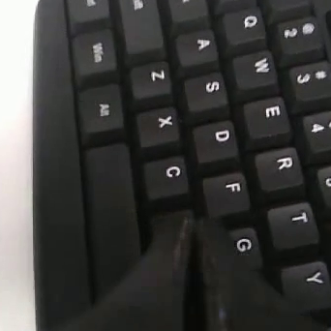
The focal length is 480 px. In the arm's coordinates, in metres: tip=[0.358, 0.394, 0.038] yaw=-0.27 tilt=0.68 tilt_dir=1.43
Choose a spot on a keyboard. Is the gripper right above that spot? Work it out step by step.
Keyboard: at (264, 114)
Where the gripper would land: (200, 282)
Gap right in the picture: about 0.023 m
Gap up in the picture: about 0.056 m
Picture right, in the arm's axes = (cos(yaw), sin(yaw)) = (cos(-0.27), sin(-0.27)) = (0.964, -0.267)
Picture up, in the arm's axes = (-sin(yaw), cos(yaw)) = (0.267, 0.964)
Move = gap right * picture right + gap up * picture up = 0.023 * (0.964, -0.267) + 0.056 * (0.267, 0.964) = (0.037, 0.048) m
Goal = tip + move = (0.358, 0.394) + (0.037, 0.048) = (0.395, 0.442) m
Distance to move = sqrt(0.037^2 + 0.048^2) = 0.061 m
Lined up (within 0.02 m)? 0.061 >= 0.02, so no
